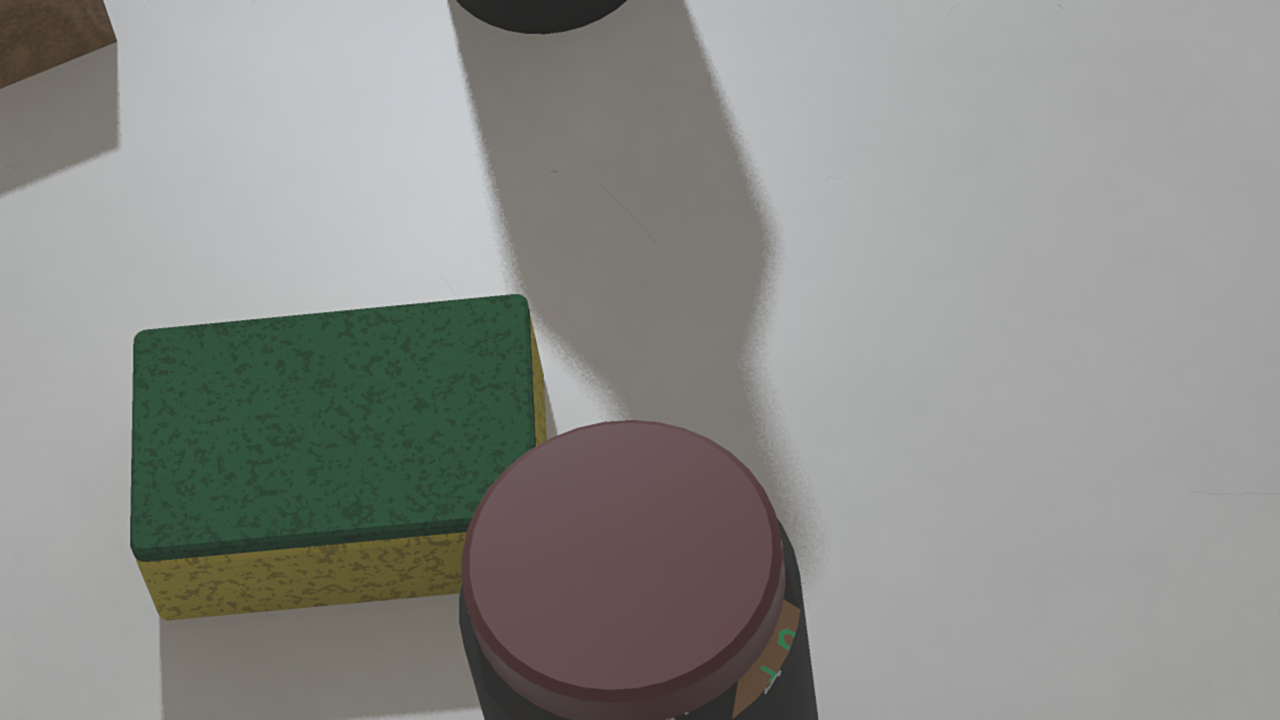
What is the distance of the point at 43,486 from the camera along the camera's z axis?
3.344ft

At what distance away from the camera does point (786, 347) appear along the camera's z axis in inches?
40.16

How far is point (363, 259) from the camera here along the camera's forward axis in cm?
104.7

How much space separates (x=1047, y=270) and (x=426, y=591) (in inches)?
7.08

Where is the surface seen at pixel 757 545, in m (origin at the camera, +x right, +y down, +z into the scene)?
(0.025, 0.039, 0.848)

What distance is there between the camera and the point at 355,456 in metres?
0.97

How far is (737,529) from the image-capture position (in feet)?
2.79

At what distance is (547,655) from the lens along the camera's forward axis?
2.752ft

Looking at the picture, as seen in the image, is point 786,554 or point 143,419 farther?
point 143,419

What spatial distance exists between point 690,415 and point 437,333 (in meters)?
0.07

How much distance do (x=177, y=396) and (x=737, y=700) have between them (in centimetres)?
20.2

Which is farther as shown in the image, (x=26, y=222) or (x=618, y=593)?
(x=26, y=222)

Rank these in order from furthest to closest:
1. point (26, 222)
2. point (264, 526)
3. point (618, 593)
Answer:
point (26, 222) → point (264, 526) → point (618, 593)

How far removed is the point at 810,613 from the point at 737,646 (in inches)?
5.65

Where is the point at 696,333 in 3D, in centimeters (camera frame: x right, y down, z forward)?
(1.4, -0.7, 102.5)

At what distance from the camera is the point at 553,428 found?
1014mm

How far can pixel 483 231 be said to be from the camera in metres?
1.05

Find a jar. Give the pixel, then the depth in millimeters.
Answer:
(633,585), 846 millimeters
